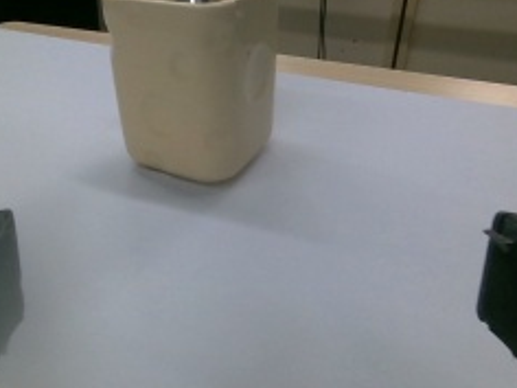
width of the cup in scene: 9 cm.
